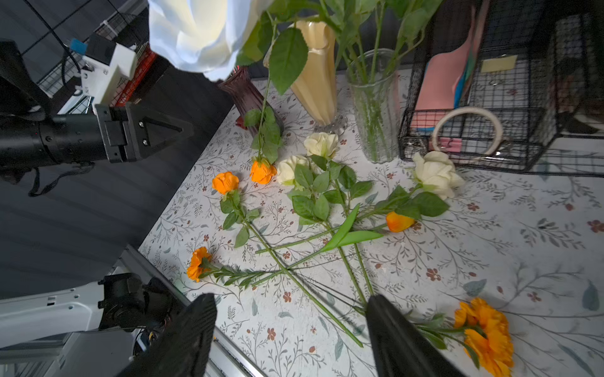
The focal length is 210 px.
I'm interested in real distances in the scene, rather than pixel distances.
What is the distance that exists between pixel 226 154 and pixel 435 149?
0.579 m

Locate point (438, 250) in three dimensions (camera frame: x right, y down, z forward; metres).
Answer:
(0.237, 0.100, 0.343)

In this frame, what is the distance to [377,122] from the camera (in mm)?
364

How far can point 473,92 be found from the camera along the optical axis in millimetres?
445

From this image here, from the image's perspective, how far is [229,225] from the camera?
0.548 m

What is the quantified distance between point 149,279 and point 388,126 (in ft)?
2.252

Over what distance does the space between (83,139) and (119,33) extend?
1.678 feet

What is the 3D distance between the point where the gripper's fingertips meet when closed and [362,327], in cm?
31.0

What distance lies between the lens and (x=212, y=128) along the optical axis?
0.864 metres

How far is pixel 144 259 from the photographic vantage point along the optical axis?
622 mm

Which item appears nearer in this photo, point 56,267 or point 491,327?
point 491,327

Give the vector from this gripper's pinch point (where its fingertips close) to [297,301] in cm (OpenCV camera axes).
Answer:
(0.8, 15.3, 29.9)

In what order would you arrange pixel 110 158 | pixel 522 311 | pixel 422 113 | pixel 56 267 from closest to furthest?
1. pixel 110 158
2. pixel 522 311
3. pixel 422 113
4. pixel 56 267

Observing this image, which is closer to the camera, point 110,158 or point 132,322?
point 110,158

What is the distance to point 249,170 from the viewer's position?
0.623 meters

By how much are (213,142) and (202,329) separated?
0.758m

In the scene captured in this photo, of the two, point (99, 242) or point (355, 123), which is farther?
point (99, 242)

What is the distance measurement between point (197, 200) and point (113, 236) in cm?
28.7

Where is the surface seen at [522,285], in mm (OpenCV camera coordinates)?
(311, 128, 286)

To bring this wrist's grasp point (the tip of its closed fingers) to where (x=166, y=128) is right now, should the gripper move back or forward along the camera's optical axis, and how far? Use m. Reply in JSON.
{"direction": "forward", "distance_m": 0.189}

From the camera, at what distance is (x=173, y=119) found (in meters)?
0.284

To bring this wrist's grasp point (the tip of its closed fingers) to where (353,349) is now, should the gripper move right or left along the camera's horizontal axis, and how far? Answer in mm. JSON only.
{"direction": "right", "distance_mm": 94}

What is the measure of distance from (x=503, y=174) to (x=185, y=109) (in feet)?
2.881

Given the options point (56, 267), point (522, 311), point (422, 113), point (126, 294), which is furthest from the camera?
point (56, 267)

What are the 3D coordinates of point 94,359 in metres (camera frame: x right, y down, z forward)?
(-0.487, 0.403, 0.520)

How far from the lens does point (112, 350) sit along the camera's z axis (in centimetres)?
51.0

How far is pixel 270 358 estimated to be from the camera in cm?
36.8
